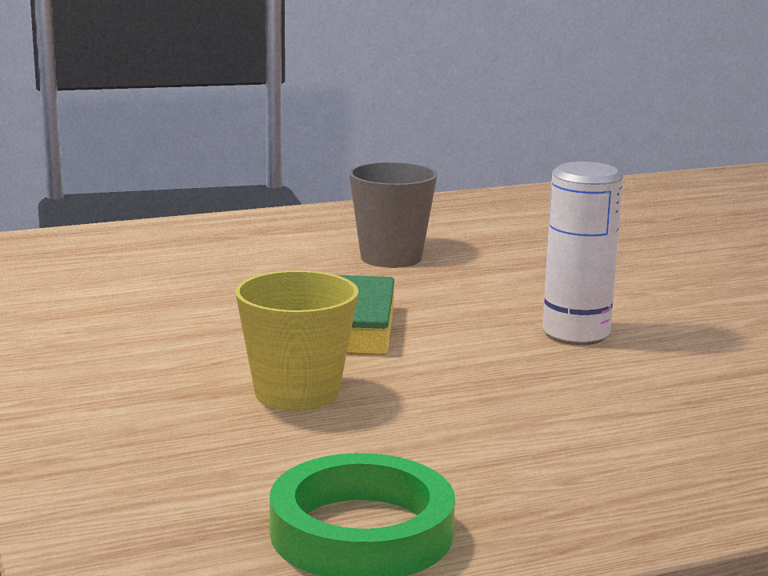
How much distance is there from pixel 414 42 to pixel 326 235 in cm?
214.3

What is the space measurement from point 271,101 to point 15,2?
103.7cm

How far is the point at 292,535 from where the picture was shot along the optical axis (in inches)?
28.79

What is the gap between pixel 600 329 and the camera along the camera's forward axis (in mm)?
1044

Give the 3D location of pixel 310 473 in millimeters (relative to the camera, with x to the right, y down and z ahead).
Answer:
(-42, 107, 787)

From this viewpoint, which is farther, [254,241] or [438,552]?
[254,241]

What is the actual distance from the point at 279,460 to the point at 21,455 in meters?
0.162

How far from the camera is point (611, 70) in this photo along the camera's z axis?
3524 mm

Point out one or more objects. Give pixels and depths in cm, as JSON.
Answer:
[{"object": "can", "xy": [582, 252], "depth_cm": 101.9}]

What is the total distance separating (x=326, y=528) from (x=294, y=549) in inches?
0.87

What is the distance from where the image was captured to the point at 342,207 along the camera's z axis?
4.570 feet

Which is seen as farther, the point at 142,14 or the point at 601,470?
the point at 142,14

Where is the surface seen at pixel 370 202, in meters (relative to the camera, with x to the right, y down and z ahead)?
(-0.012, -0.075, 1.191)

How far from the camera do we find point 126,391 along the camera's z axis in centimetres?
94.9

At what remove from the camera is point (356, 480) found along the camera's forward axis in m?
0.803

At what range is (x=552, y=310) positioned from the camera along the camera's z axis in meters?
1.046

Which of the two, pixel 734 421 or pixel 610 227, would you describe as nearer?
pixel 734 421

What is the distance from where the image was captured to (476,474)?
0.841 metres
